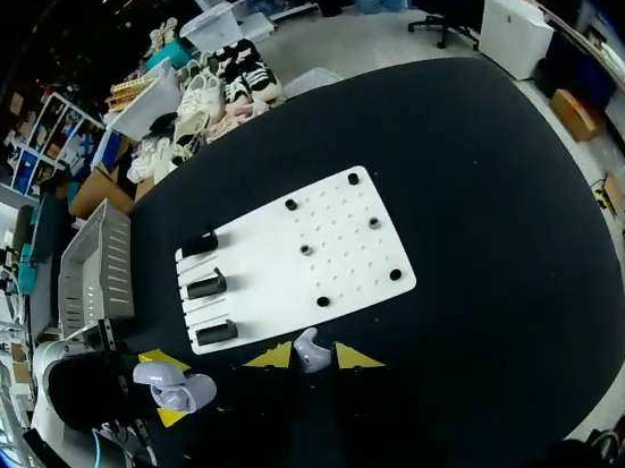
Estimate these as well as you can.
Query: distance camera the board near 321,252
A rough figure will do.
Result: Roughly 27 cm
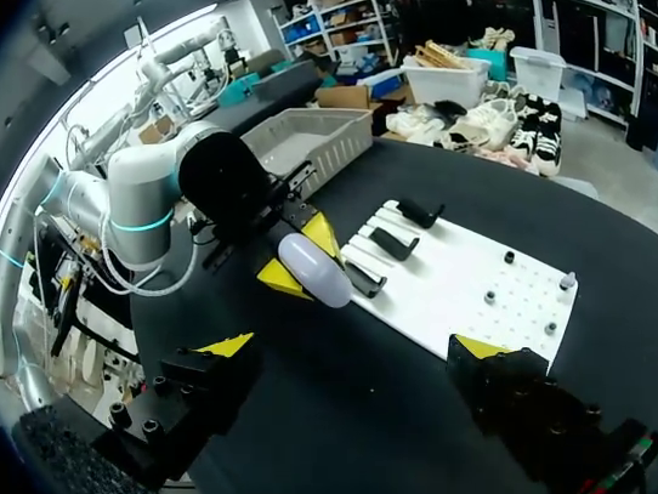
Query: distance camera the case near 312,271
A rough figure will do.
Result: Roughly 14 cm
